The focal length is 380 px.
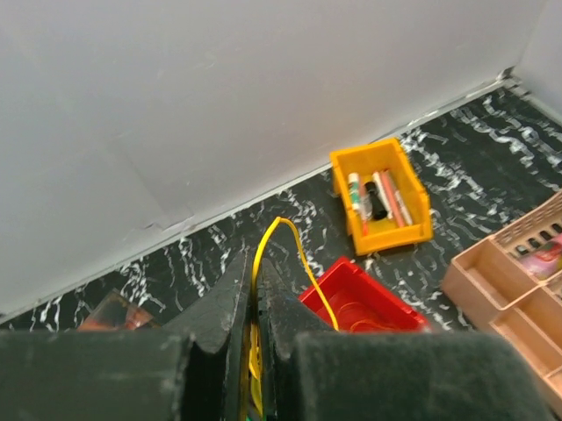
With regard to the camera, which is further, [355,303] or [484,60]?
[484,60]

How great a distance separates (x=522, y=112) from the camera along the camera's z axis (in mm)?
756

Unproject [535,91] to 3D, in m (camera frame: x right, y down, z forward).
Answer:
(0.508, -0.238, 0.784)

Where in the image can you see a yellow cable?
[255, 270]

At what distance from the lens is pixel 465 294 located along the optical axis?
53.0 centimetres

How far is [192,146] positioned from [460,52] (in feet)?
1.734

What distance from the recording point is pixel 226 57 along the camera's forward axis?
1.734ft

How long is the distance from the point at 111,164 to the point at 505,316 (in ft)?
1.969

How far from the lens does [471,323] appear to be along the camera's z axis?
554mm

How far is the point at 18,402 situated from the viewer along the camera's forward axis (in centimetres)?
2.8

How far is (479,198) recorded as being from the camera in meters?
0.665

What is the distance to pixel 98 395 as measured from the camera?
0.029 metres

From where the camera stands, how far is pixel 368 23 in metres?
0.592

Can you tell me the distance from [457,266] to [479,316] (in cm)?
8.0

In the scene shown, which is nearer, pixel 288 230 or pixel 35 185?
pixel 35 185

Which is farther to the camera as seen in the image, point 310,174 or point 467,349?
point 310,174

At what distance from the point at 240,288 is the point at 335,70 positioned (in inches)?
23.27

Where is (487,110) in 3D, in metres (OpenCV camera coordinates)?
(0.410, -0.198, 0.774)
